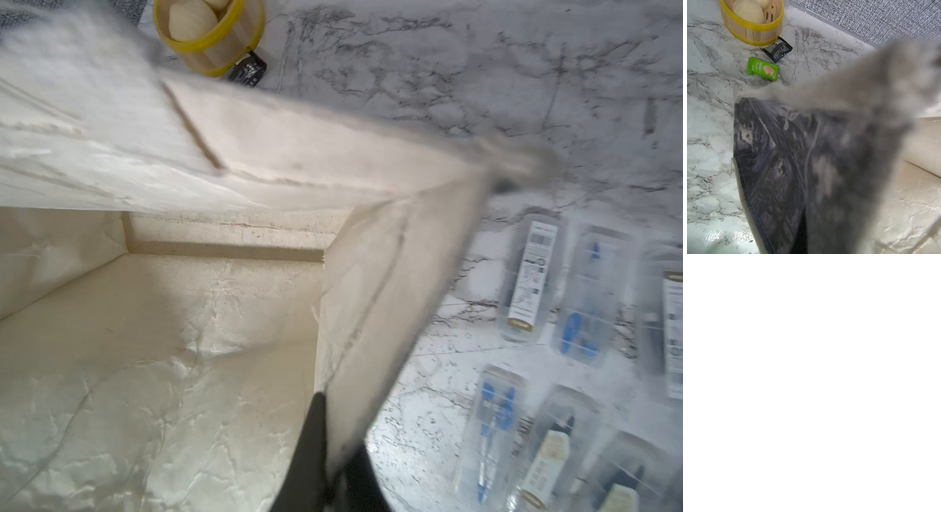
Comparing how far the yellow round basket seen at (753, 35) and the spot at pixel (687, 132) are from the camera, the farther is the yellow round basket seen at (753, 35).
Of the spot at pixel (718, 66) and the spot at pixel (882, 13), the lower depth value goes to the spot at pixel (718, 66).
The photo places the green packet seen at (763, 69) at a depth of 0.380m.
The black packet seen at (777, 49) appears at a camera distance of 0.401m.
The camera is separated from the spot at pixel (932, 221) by 0.180m.
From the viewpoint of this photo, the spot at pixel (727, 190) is 0.308m away.
